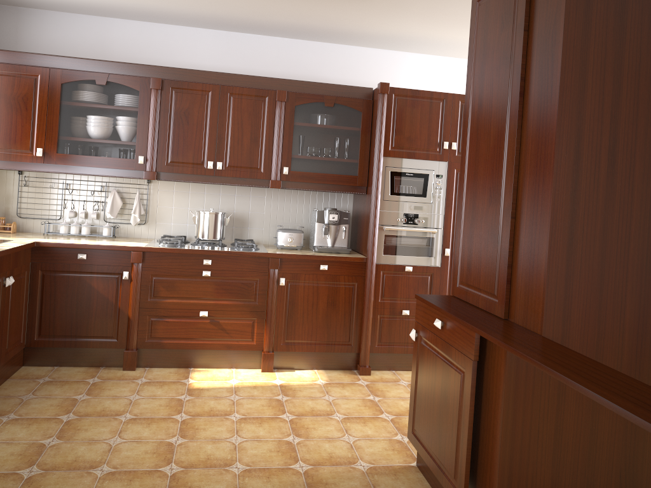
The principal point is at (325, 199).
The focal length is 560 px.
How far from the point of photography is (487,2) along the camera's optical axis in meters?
2.45

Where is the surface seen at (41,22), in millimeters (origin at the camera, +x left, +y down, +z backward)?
(2075, -1291, -4109)

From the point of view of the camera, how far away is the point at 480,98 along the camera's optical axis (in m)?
2.46

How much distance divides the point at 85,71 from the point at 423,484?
10.5 ft

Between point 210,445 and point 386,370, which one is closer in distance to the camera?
point 210,445

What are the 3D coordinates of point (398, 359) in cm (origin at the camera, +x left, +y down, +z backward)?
(-52, 115, -404)

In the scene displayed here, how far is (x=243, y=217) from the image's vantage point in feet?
14.4

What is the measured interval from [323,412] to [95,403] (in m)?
1.26

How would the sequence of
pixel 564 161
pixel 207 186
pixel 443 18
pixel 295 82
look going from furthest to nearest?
pixel 207 186 → pixel 295 82 → pixel 443 18 → pixel 564 161

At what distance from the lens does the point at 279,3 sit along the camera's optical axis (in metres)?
3.63

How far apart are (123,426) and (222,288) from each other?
116 centimetres

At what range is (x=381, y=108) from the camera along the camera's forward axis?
3.90m

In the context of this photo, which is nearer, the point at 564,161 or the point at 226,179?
the point at 564,161

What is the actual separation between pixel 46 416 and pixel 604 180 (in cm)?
282

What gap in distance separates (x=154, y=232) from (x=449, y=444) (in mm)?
2858

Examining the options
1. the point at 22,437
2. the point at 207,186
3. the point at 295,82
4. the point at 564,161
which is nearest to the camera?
the point at 564,161

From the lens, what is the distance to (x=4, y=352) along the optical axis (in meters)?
3.23

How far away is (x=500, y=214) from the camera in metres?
2.21

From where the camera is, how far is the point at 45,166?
3715mm

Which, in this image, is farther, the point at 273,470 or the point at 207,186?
the point at 207,186

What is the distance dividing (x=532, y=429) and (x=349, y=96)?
106 inches

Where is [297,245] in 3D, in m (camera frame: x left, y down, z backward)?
(0.21, 0.34, -4.11)

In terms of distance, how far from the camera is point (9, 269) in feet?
10.6
